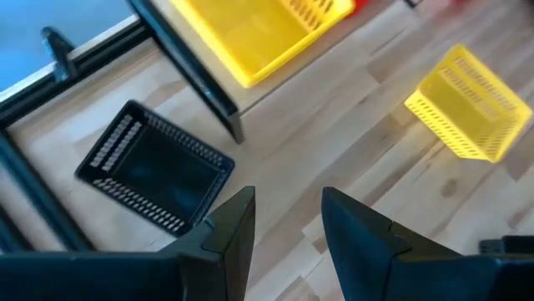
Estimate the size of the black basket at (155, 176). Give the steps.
Actual size ≈ 15.8 cm
Edge pixels: (101, 135), (212, 203)
Size in the image = √((212 - 101)² + (203 - 135)²) = 130 px
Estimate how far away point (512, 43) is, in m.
0.49
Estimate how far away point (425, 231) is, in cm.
40.9
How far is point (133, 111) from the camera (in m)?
0.34
